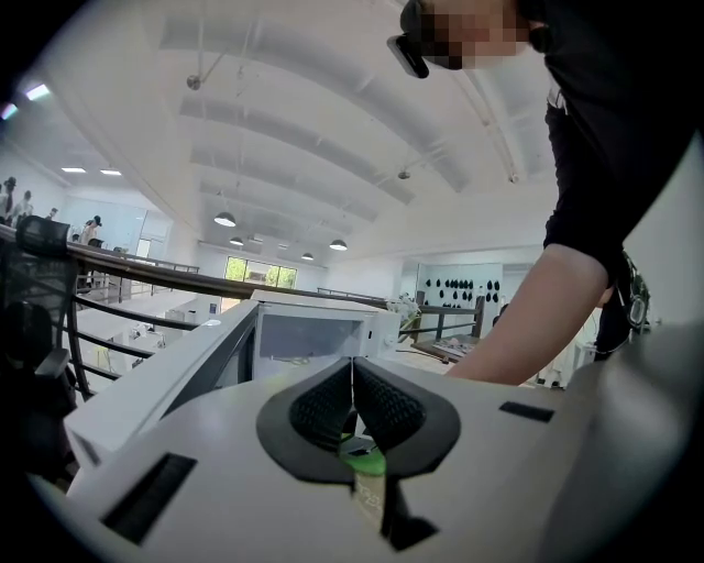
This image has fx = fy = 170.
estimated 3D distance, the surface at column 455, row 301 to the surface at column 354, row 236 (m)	3.97
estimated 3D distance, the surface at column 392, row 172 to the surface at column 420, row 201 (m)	1.18
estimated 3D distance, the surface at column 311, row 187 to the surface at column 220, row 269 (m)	4.37
